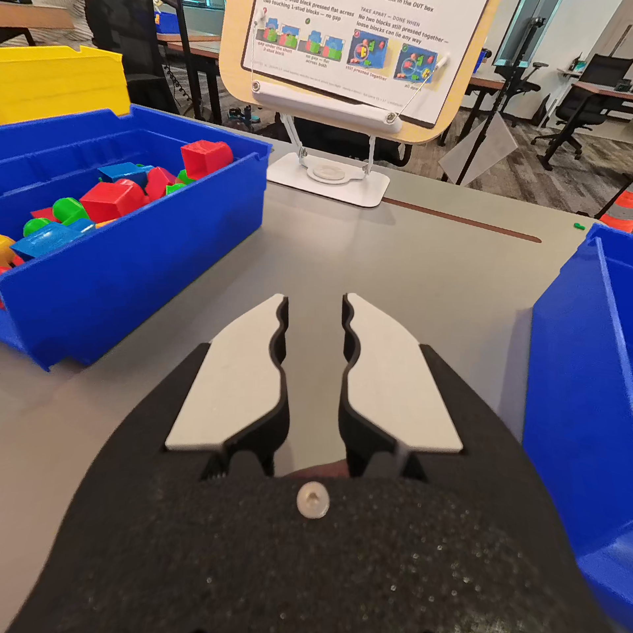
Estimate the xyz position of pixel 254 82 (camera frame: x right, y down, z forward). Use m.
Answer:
(-0.085, -0.319, 0.362)

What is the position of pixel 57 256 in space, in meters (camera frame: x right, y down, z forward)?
(-0.149, -0.034, 0.153)

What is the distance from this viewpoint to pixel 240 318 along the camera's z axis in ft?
0.346

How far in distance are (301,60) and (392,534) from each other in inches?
19.49

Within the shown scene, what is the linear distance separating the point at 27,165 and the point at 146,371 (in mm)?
264

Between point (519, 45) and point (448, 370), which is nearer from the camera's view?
point (448, 370)

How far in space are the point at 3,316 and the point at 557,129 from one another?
7415 millimetres

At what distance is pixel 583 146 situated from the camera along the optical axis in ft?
13.965

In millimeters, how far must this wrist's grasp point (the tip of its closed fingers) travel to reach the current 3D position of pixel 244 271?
195

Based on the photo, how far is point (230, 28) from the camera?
1.217 ft

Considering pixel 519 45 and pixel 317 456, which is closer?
pixel 317 456

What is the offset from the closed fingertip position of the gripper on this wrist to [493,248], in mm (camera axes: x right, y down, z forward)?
(274, -95, 268)

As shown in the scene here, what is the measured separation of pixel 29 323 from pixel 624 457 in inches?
12.32

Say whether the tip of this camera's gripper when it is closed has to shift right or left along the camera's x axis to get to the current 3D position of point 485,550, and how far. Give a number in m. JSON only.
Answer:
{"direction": "right", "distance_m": 0.028}

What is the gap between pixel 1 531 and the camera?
146mm

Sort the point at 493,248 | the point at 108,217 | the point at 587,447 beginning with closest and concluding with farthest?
the point at 587,447
the point at 108,217
the point at 493,248

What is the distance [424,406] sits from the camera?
2.81 inches

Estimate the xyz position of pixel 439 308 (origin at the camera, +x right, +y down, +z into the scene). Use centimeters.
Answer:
(14.3, -0.9, 30.7)

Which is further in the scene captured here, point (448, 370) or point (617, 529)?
point (617, 529)

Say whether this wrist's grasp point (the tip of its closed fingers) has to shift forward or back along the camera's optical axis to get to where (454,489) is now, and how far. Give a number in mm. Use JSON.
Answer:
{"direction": "back", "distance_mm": 89}

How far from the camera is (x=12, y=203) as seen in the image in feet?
0.894

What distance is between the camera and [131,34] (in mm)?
1107

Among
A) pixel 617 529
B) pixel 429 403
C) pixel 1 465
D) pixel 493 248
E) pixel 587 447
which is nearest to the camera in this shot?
pixel 429 403

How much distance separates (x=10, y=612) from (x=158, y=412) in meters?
0.170

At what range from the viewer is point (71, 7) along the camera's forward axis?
32.99 inches

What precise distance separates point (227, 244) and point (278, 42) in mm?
295

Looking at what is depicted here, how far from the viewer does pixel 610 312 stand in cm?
17.3
